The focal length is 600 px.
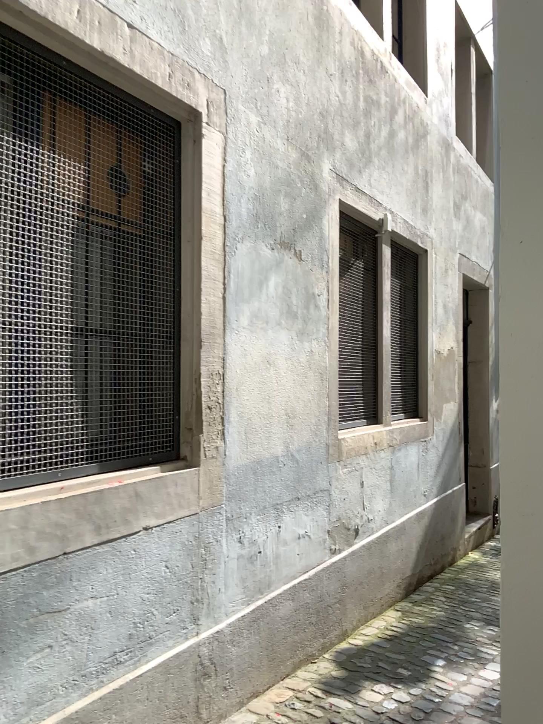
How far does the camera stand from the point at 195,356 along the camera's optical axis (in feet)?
7.18

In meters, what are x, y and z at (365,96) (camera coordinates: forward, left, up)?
(3.60, -0.55, 1.57)

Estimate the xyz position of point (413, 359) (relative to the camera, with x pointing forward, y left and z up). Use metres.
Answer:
(4.54, -1.05, 0.01)

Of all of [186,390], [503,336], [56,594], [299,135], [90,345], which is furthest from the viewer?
[299,135]

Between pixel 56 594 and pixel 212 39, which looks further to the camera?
pixel 212 39

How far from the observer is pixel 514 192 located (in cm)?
124

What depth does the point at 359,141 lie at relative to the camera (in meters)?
3.50

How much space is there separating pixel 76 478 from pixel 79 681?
57 cm

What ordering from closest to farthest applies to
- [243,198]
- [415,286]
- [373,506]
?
1. [243,198]
2. [373,506]
3. [415,286]

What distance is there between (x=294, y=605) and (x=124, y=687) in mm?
1070

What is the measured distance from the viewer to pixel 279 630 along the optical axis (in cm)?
263

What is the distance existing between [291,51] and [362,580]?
2.79m

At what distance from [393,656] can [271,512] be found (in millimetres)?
1042

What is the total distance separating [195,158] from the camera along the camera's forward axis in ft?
7.25

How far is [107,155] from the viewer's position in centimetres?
210

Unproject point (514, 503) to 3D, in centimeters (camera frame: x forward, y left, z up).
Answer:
(122, -49, -29)

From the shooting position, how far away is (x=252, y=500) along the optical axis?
248 centimetres

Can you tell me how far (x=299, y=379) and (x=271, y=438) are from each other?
37 centimetres

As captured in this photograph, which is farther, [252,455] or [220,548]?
[252,455]

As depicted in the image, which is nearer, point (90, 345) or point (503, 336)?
point (503, 336)

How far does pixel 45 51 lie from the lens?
1.74m

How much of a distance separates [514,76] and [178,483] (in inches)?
61.0

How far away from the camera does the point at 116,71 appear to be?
186 cm
